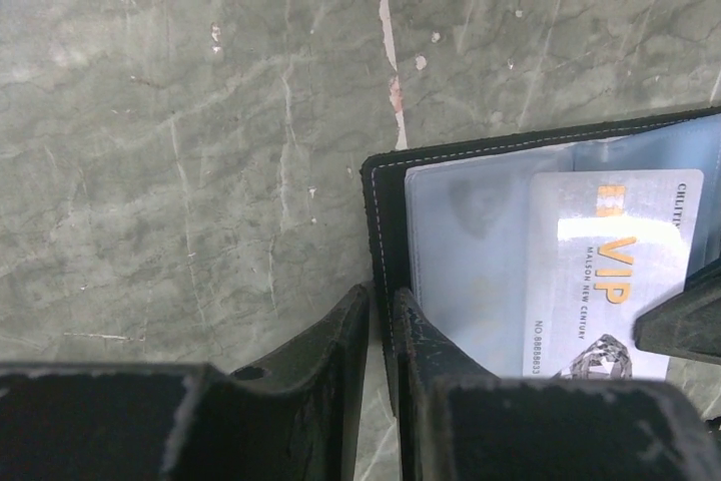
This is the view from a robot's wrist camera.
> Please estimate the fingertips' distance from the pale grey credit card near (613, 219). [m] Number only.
0.084
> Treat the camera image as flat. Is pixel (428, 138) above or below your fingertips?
above
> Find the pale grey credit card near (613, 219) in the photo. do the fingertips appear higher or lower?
lower
